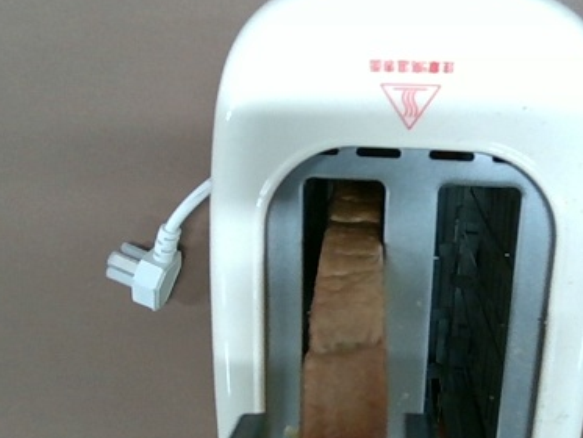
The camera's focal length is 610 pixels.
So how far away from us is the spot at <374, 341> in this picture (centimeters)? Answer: The camera is 14.4 cm from the spot at <374, 341>.
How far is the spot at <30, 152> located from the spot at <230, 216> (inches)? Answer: Estimated: 8.8 in.
